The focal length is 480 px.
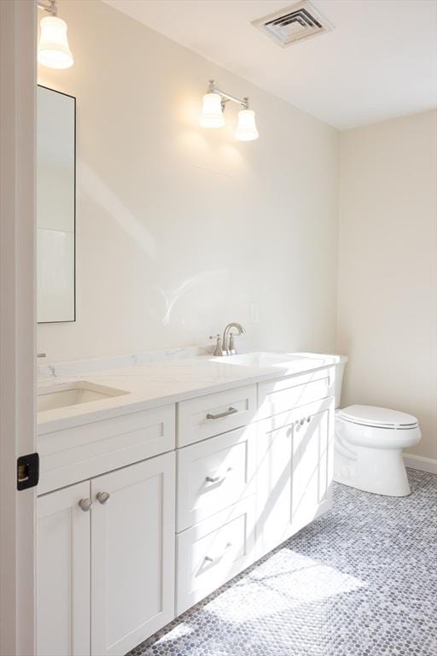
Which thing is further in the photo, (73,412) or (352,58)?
(352,58)

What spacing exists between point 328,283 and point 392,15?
5.81ft

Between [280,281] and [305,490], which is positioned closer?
[305,490]

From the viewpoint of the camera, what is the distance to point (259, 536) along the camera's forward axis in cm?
199

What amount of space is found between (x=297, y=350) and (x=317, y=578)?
148 cm

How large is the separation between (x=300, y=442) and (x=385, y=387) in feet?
4.80

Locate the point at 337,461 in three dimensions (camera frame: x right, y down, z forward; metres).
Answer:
(0.76, 0.85, 3.08)

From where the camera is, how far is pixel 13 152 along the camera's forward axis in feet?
2.50

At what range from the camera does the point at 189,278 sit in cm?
241

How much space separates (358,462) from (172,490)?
1.73m

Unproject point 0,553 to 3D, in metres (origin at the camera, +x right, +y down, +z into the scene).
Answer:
(-0.35, 0.36, 0.77)

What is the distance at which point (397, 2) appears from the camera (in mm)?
1985

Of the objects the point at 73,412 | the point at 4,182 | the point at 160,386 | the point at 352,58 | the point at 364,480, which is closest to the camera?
the point at 4,182

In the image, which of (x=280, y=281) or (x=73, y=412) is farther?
(x=280, y=281)

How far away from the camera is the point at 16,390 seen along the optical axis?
0.78 meters

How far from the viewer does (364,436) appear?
2.85m

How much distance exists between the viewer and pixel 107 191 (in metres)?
2.02

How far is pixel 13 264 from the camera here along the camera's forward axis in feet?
2.52

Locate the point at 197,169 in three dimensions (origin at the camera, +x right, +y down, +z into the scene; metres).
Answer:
(-0.11, -0.80, 2.43)

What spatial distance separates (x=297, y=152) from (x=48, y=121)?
5.90 feet

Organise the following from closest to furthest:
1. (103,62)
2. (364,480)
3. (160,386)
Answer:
1. (160,386)
2. (103,62)
3. (364,480)

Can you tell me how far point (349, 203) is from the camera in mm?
3547

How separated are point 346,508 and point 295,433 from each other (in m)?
0.81
